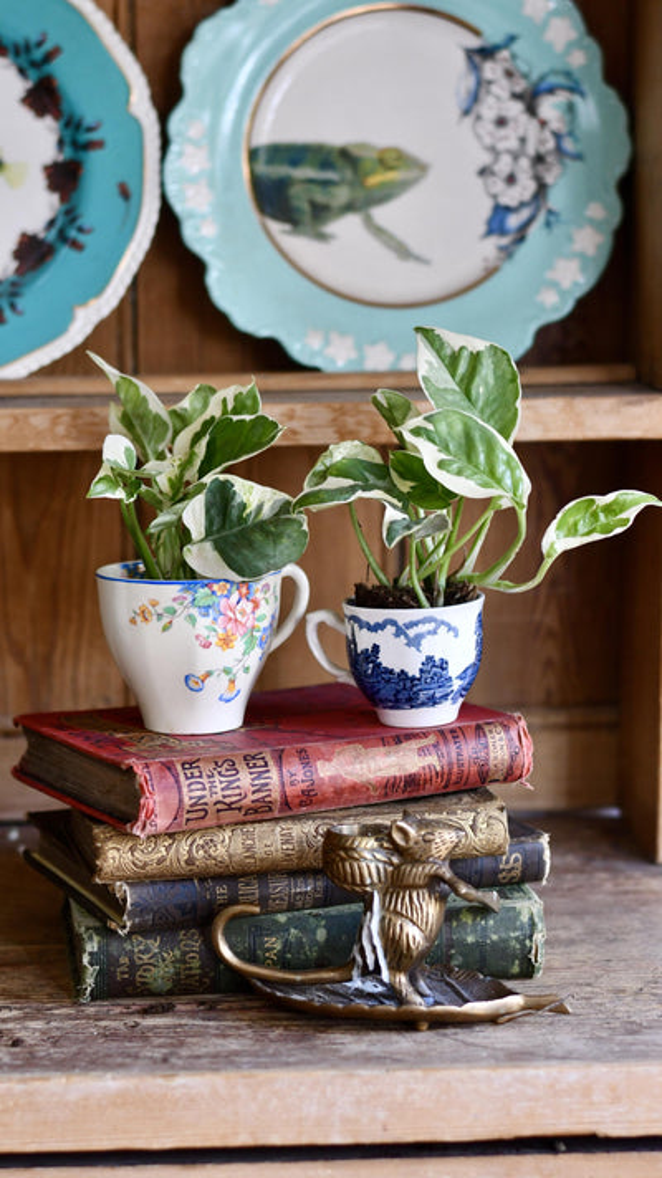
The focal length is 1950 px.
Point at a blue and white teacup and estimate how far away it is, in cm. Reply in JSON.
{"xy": [406, 657], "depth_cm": 82.6}
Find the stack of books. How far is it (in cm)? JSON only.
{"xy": [267, 838], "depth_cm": 80.1}
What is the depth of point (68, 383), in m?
0.942
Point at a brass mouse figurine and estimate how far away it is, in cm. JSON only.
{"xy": [388, 899], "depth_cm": 77.0}
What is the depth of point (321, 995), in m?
0.779
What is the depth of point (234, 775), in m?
0.796
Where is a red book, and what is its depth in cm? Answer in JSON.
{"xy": [262, 758], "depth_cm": 80.4}
